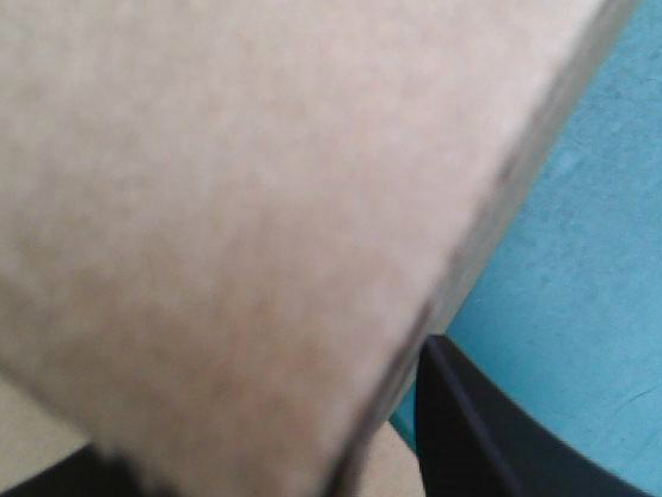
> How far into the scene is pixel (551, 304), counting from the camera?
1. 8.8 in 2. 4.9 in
1
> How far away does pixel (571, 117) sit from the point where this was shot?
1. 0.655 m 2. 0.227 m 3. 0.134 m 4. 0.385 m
2
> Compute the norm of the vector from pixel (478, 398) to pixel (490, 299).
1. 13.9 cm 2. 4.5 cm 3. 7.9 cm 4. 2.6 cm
1
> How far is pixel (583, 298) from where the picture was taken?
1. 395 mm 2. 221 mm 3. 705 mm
2
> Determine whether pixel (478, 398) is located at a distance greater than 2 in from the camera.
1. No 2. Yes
2
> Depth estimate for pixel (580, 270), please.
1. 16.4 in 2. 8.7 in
2
